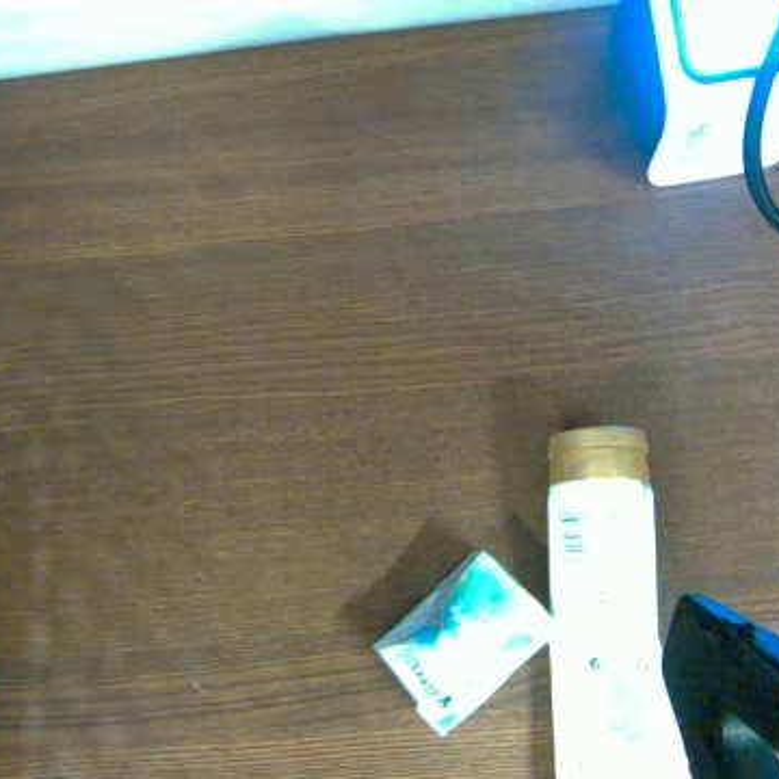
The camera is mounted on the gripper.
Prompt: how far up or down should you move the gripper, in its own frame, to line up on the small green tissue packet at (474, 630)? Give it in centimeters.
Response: down: 17.7 centimeters

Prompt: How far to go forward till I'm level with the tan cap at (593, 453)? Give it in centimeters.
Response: 23.3 centimeters

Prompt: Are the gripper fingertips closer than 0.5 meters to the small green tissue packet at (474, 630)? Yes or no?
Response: yes

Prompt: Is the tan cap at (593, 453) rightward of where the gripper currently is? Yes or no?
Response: yes

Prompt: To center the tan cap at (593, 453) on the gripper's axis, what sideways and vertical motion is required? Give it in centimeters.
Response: right: 13.6 centimeters and down: 11.1 centimeters

